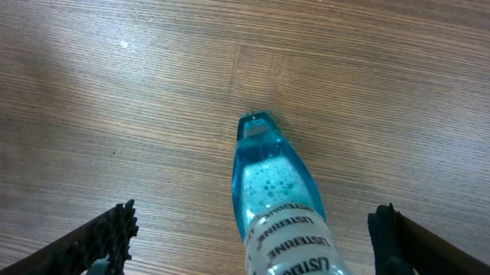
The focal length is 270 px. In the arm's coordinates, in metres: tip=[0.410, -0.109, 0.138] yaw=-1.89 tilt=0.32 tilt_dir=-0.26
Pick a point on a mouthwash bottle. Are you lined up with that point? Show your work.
Mouthwash bottle: pixel (280, 216)
Spot straight below the gripper: (249, 221)
Offset right in the image ≈ 0.010 m
Offset up in the image ≈ 0.005 m
Image right, in the arm's axes = (cos(yaw), sin(yaw)) = (cos(-1.89), sin(-1.89)) = (-0.314, -0.949)
Image up, in the arm's axes = (-sin(yaw), cos(yaw)) = (0.949, -0.314)
Move = offset right × image right + offset up × image up = 0.010 × (-0.314, -0.949) + 0.005 × (0.949, -0.314) = (0.002, -0.011) m
New position = tip + move = (0.410, -0.109) + (0.002, -0.011) = (0.412, -0.120) m
Length of the move = √(0.002² + (-0.011)²) = 0.011 m
Lined up (within 0.02 m)? 0.011 < 0.02, so yes
